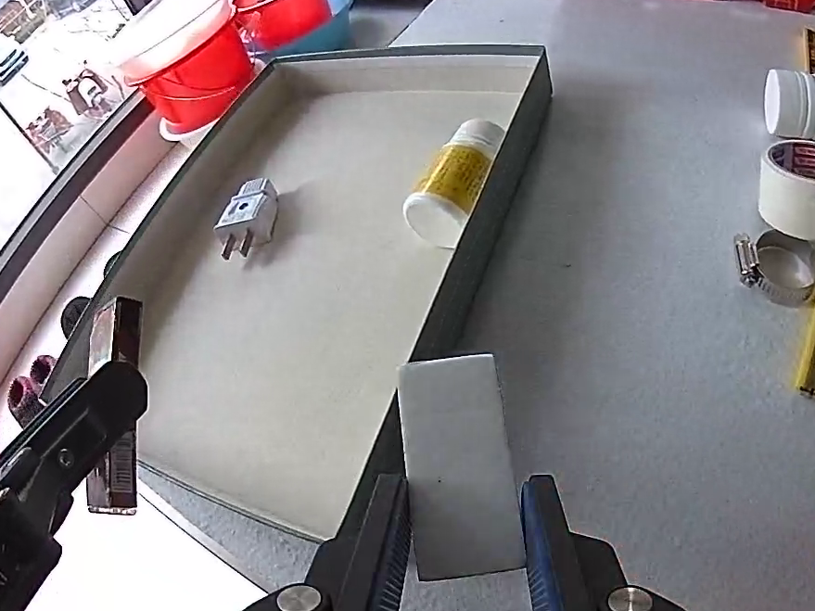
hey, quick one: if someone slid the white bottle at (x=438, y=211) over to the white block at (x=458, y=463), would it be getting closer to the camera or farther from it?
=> closer
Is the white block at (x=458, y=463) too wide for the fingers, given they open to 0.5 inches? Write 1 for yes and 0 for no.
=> 1
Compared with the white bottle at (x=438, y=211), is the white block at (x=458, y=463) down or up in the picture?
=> down
